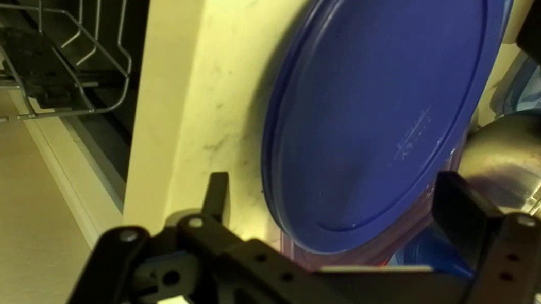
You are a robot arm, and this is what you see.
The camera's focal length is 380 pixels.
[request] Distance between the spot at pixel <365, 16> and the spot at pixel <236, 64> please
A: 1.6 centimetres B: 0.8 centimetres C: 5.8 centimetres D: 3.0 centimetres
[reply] C
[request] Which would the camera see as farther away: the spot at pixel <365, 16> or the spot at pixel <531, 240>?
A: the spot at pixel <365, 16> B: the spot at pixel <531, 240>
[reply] A
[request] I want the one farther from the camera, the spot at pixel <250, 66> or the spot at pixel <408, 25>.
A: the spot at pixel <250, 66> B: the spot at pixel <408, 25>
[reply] B
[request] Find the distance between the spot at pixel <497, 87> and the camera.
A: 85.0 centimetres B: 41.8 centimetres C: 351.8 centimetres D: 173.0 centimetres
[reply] B
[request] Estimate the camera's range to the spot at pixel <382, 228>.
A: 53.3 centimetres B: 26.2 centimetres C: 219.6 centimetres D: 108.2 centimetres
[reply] B
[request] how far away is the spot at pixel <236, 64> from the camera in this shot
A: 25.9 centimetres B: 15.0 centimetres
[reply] B
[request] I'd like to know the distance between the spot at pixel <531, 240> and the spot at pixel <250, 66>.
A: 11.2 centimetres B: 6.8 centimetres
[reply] A
